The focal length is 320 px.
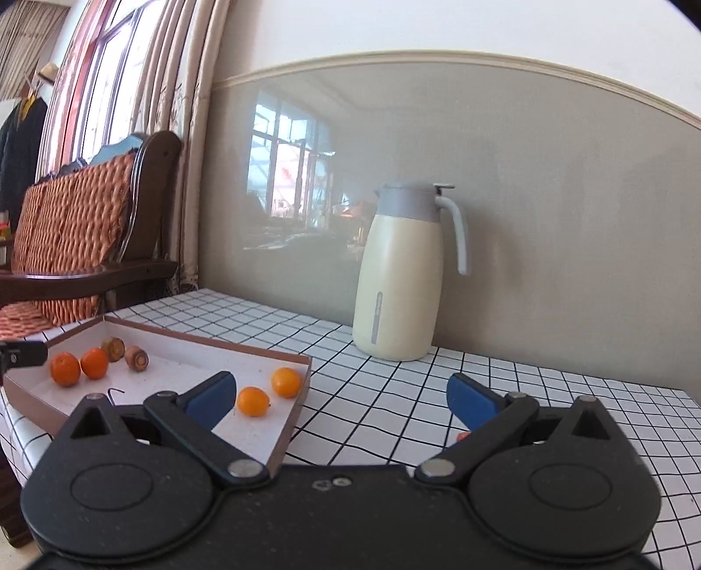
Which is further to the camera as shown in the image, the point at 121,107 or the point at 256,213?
the point at 121,107

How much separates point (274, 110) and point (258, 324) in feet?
1.611

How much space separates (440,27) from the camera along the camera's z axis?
49.0 centimetres

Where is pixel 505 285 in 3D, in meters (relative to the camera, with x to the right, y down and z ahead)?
(0.293, -0.021, 0.536)

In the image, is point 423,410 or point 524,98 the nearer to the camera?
point 423,410

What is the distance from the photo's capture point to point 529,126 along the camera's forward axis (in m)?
0.462

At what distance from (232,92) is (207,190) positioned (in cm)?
27.6

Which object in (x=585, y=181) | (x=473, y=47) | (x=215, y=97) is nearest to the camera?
(x=585, y=181)

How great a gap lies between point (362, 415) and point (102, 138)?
1749 mm

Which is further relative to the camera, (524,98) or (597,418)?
(524,98)

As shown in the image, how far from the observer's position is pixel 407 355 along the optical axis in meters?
0.495

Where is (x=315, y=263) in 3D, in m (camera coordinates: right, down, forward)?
(-0.057, -0.071, 0.689)

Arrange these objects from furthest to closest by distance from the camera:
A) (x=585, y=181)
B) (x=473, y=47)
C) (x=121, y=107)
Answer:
(x=121, y=107)
(x=473, y=47)
(x=585, y=181)

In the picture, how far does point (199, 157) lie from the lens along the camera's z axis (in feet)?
2.424

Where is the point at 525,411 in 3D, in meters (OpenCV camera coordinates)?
(0.050, 0.031, 0.075)

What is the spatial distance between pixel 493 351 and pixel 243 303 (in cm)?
52.8

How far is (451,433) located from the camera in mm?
325

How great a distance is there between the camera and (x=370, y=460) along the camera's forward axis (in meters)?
0.280

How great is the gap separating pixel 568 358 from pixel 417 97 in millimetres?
574

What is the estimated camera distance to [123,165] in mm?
673

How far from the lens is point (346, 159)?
0.621m

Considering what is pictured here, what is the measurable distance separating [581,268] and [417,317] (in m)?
0.325

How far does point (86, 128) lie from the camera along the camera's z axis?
1.406 metres
